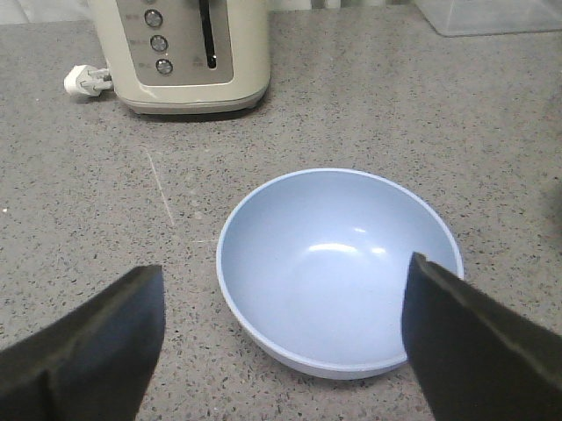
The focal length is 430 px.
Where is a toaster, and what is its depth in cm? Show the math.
Position in the image: (189, 52)
Endpoints: (104, 57), (269, 57)
Size in the image = 269 - 104 = 165 px
Real size ≈ 14.3 cm
Depth = focal length × real size / size in the image = 430 × 14.3 / 165 = 37.3 cm
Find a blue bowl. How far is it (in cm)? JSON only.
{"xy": [337, 267], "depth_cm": 29.1}
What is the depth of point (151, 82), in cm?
38.1
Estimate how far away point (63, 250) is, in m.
0.312
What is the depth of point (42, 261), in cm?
30.6
